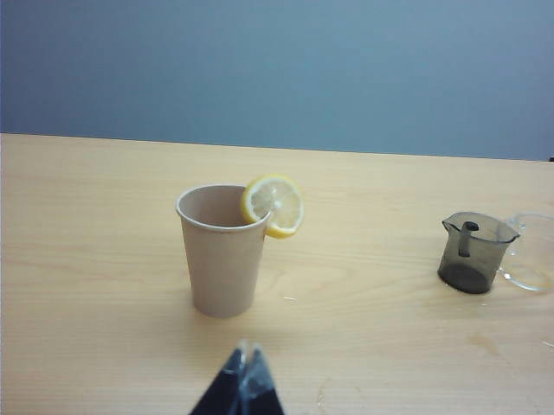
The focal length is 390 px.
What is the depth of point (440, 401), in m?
0.273
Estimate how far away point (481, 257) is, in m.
0.363
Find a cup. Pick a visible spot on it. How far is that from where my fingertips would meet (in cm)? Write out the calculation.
Where the fingertips would meet: at (245, 365), depth ≈ 9.5 cm
Cup: at (223, 245), depth ≈ 28.5 cm
Ahead = object depth - fingertip depth = 28.5 - 9.5 = 19.0 cm
Right of the fingertips ≈ -3.5 cm
Down from the fingertips ≈ -1.1 cm
Total distance = √(ahead² + right² + down²) = √(19.0² + (-3.5)² + (-1.1)²) = 19.4 cm
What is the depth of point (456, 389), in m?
0.283
